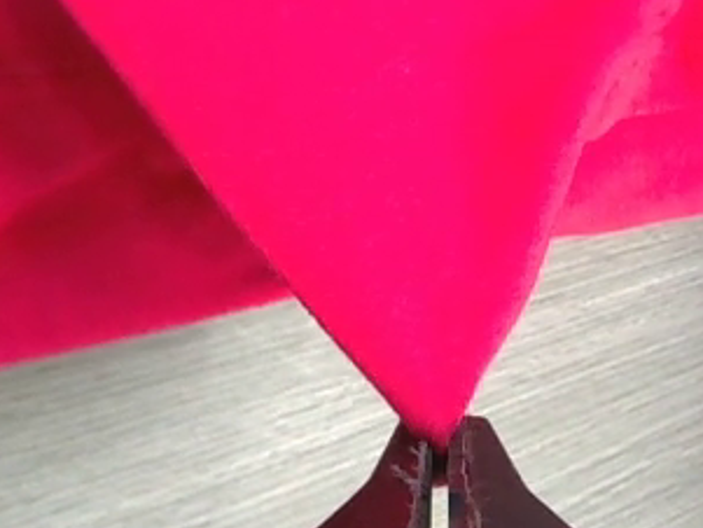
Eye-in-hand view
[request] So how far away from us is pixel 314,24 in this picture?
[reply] 15.8 cm
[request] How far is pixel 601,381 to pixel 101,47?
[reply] 16.3 cm
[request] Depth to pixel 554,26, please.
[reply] 18.3 cm
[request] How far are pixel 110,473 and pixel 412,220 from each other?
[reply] 7.9 cm
